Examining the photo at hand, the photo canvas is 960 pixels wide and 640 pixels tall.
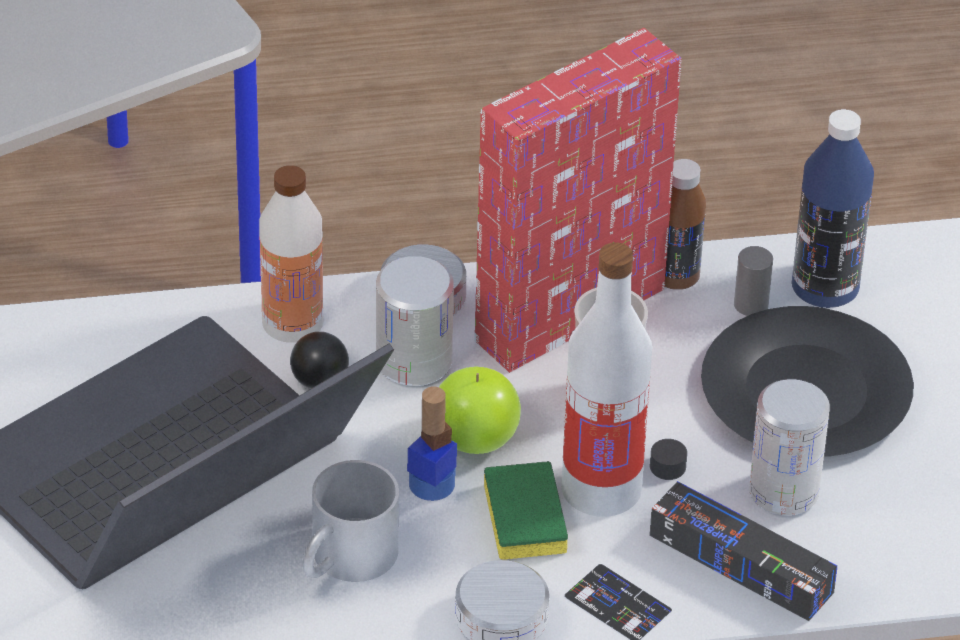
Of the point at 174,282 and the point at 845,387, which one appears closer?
the point at 845,387

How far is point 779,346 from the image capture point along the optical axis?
3.679 m

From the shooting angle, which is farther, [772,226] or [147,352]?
[772,226]

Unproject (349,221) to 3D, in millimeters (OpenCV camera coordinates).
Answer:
(-175, -132, 5064)

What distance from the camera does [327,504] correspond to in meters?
3.477

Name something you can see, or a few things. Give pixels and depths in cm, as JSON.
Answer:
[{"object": "can", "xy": [501, 602], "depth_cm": 339.4}]

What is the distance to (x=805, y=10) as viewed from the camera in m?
5.400

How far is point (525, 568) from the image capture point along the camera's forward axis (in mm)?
3424

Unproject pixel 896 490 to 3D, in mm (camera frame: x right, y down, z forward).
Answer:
(392, 160, 3551)

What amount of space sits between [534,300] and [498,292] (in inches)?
1.43

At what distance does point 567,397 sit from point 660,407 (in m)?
0.197

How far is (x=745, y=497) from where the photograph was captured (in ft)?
11.616

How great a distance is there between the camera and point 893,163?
16.961 ft

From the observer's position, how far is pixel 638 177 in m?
3.597

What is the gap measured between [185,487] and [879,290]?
0.786 m

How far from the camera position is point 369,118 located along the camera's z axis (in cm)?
521.4

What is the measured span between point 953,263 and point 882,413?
24.0 cm

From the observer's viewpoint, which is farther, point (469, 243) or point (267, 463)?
point (469, 243)
